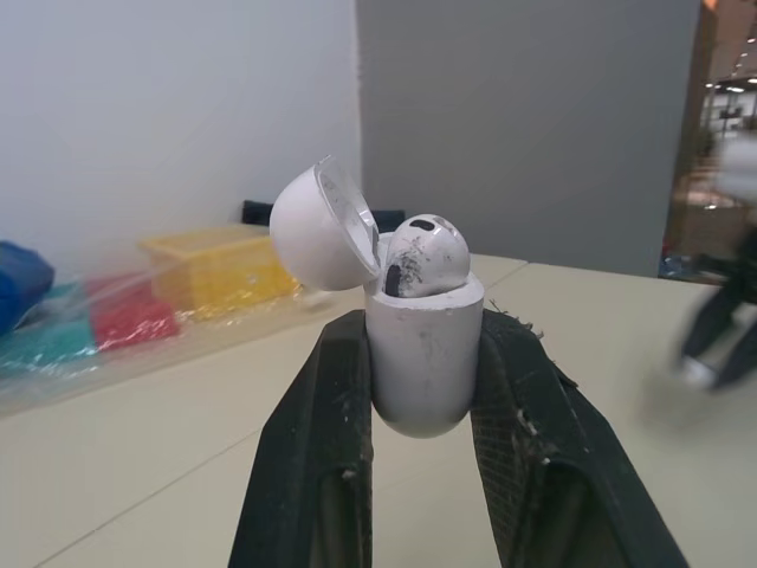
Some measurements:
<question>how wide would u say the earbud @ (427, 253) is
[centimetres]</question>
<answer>1.4</answer>
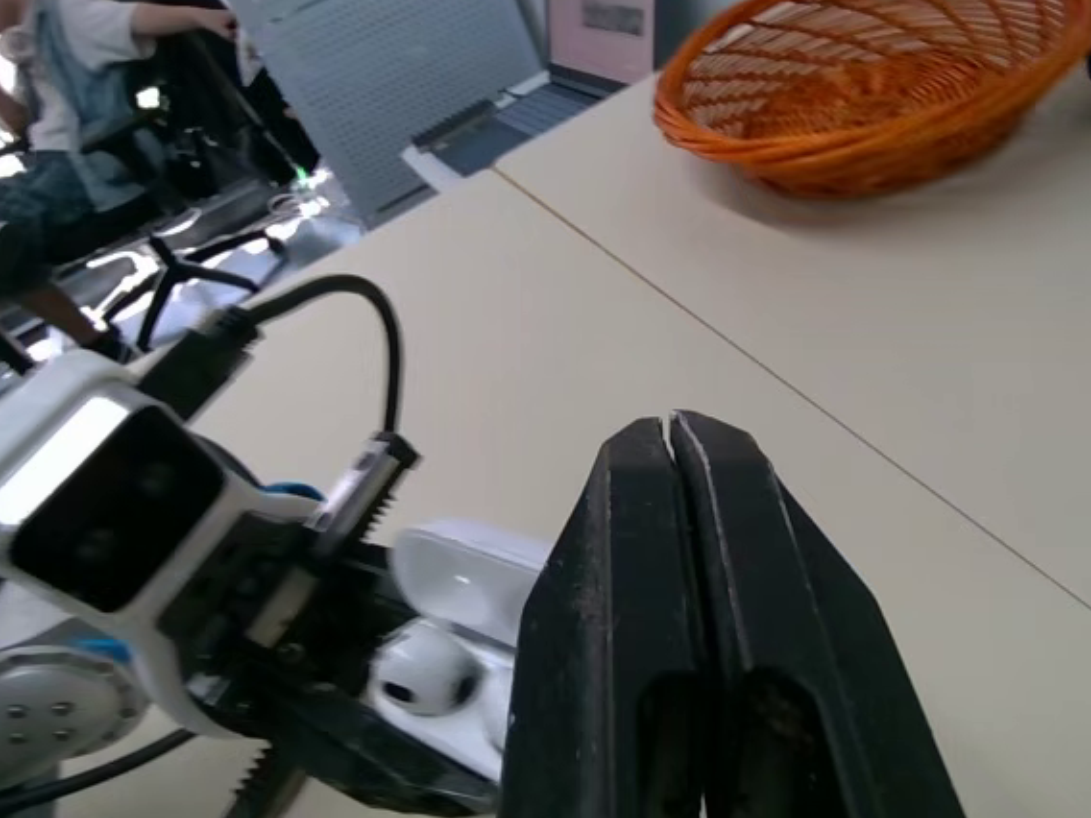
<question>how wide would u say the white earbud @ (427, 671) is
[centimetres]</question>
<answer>1.9</answer>
